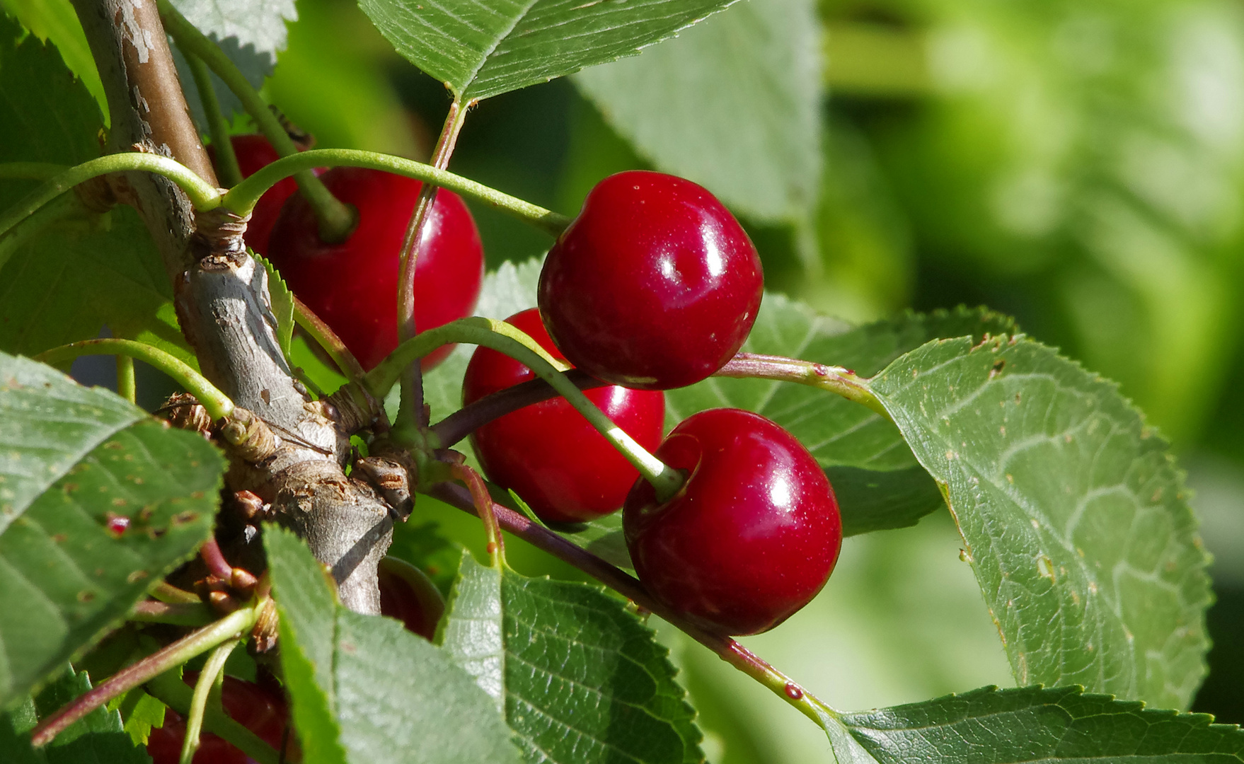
> Depth estimate for the cherry at (734, 525), please. No need to be exact.
164 millimeters
> Need depth of the green leaf at (1061, 514) from the camera. No need to be exact.
197 millimeters
> How far back from the lens is the point at (22, 339)? No need to be exact.
183 millimeters
> Can you tell how far the green cherry stem at (392, 165) is from the camera? No need to be exact.
155 millimeters
> What is the depth value of the point at (102, 560)? No need to be exact.
132 millimeters
> How far away from the viewer does the point at (945, 356) sit? No need to be exact.
183 millimeters
